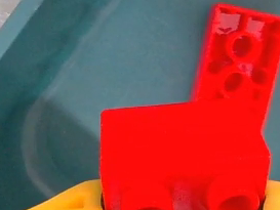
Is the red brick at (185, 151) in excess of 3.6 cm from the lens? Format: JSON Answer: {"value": true}
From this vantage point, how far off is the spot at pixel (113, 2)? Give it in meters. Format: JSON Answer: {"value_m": 0.179}
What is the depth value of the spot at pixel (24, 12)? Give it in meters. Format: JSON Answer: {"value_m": 0.122}
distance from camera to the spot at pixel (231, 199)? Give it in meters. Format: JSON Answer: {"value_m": 0.076}
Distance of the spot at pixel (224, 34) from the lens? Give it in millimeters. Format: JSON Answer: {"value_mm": 163}
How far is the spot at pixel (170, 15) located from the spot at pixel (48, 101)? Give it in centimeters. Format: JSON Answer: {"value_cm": 6.9}
